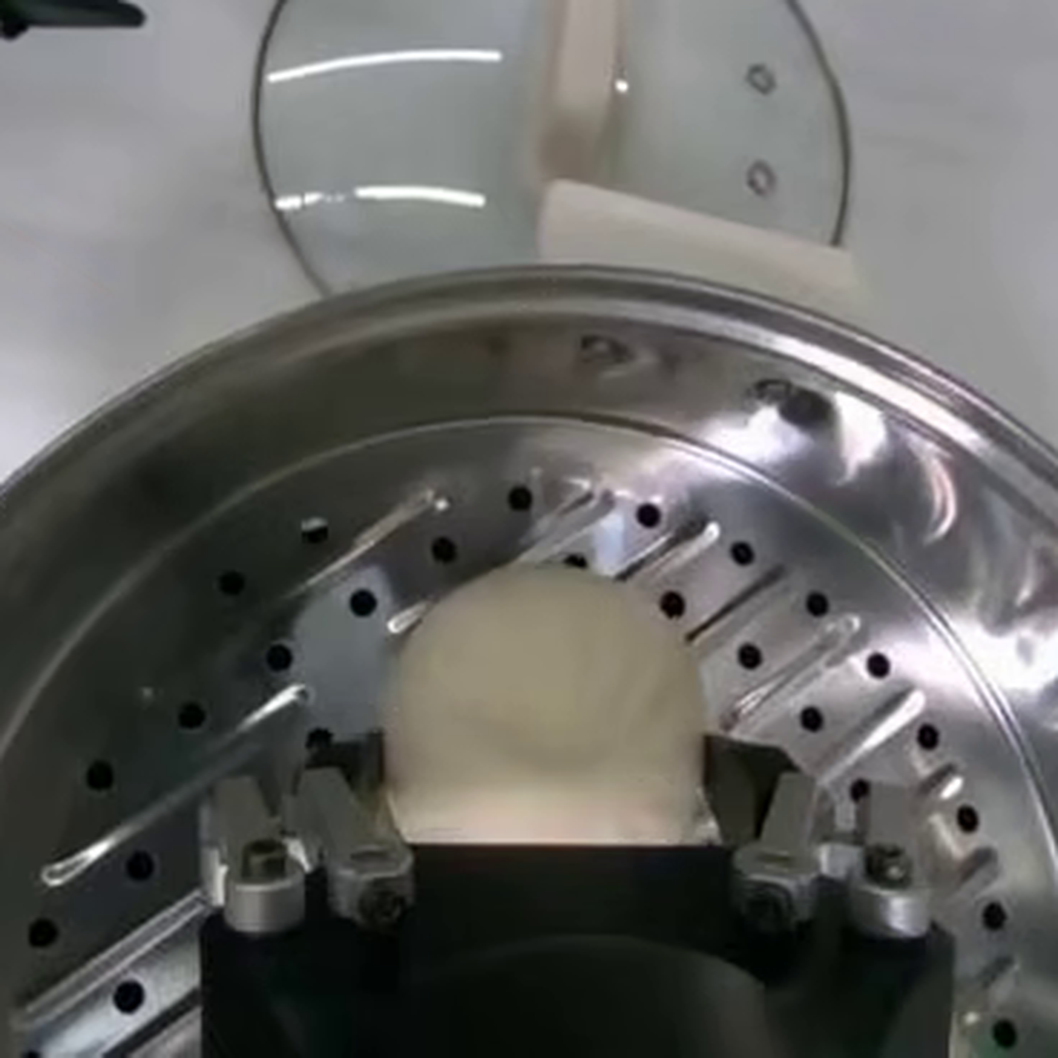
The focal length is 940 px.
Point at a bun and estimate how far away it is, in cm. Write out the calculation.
Location: (539, 714)
Edge pixels: (383, 704), (702, 704)
Size in the image = 702 - 383 = 319 px
Physical size ≈ 8.0 cm
Depth = focal length * physical size / size in the image = 940 * 8.0 / 319 = 23.6 cm
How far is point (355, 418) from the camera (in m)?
0.236
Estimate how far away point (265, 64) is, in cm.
43.2
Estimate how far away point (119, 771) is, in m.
0.226
